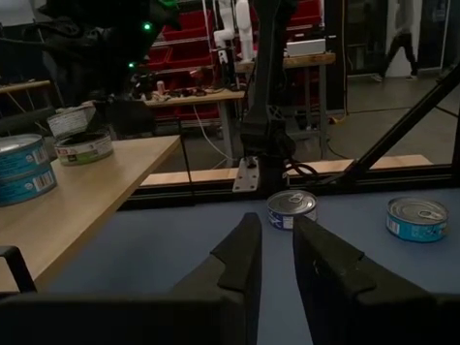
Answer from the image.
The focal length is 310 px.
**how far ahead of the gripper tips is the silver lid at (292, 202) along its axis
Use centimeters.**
39.9

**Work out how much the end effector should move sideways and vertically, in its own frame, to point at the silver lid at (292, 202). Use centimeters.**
5.7 to the right, 17.0 down

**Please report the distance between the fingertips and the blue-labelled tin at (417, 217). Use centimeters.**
41.7

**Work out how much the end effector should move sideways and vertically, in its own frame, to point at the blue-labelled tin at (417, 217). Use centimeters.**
22.9 to the right, 15.5 down

